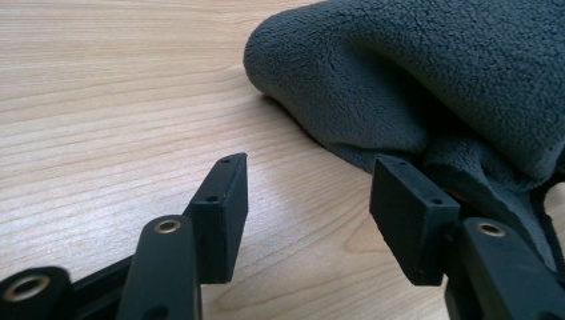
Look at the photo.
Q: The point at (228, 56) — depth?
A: Depth: 19.4 centimetres.
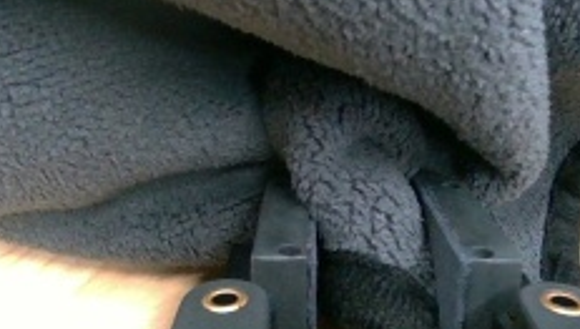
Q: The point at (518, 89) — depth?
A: Depth: 7.3 centimetres.
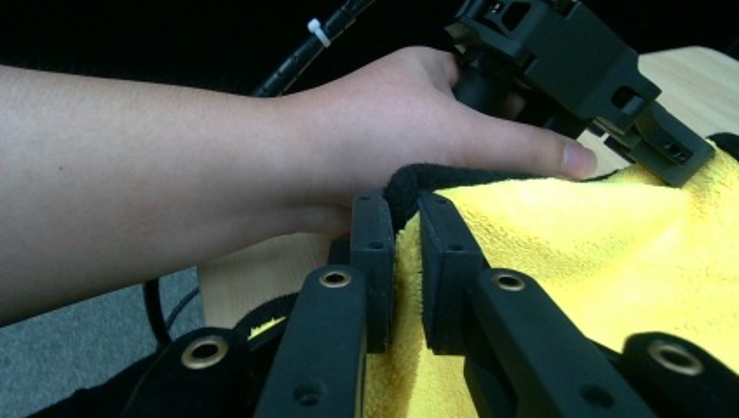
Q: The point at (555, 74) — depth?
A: Depth: 13.4 centimetres.
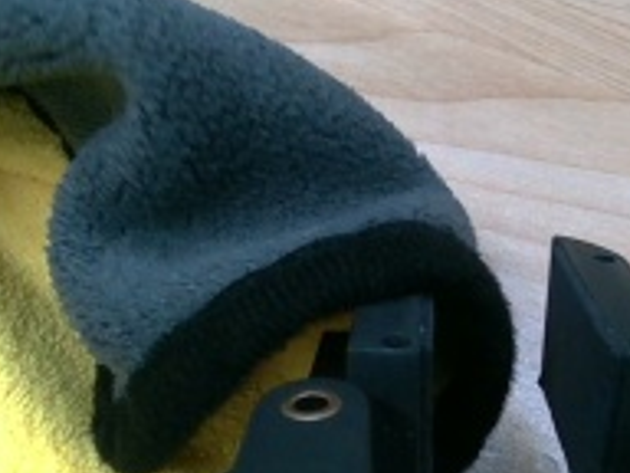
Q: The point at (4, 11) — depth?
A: Depth: 8.8 centimetres.
